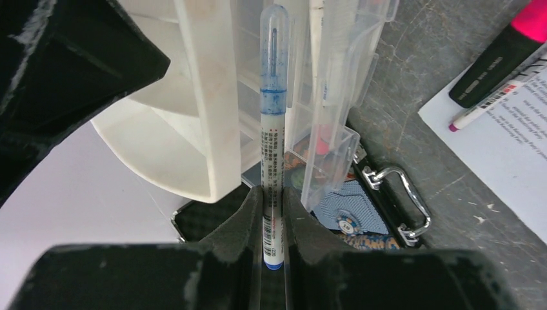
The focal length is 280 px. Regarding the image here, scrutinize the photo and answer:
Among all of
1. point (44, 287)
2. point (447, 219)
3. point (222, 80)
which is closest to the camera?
point (44, 287)

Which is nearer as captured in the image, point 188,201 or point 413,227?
point 413,227

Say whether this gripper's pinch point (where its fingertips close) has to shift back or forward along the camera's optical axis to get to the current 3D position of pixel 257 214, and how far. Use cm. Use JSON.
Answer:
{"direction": "back", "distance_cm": 4.5}

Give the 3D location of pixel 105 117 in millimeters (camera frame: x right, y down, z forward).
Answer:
(-184, -41, 296)

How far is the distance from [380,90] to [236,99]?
8.36 inches

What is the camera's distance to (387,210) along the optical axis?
1.249ft

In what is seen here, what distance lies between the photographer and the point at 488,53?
0.226 meters

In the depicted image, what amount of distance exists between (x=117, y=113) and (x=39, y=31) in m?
0.244

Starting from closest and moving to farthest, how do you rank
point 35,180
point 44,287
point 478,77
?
1. point 44,287
2. point 478,77
3. point 35,180

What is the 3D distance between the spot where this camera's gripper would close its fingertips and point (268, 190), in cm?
1.8

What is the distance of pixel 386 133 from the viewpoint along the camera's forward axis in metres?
0.359

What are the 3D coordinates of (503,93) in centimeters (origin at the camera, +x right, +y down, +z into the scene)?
(19.3, -5.3, 23.6)

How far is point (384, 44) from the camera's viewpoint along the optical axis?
0.986ft

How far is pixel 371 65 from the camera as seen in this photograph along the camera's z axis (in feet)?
1.066

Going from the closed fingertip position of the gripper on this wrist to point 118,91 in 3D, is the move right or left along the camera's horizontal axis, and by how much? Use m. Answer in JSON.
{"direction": "left", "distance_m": 0.075}

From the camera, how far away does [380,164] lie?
39.0 cm

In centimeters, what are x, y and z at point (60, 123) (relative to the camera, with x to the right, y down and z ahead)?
(-8.6, -1.3, 11.0)

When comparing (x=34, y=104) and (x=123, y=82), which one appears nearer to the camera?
(x=34, y=104)

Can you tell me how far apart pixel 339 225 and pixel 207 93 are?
1.248 ft

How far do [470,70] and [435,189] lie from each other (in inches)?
6.34

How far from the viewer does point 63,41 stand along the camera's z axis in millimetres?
100

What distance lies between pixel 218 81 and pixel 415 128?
0.253 metres

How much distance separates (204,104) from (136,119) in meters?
0.183

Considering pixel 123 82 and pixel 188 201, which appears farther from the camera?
pixel 188 201

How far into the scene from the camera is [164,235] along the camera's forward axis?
0.528m

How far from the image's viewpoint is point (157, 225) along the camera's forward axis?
528mm

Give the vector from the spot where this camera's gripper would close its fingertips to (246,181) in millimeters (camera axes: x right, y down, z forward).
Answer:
(-27, 5, 108)
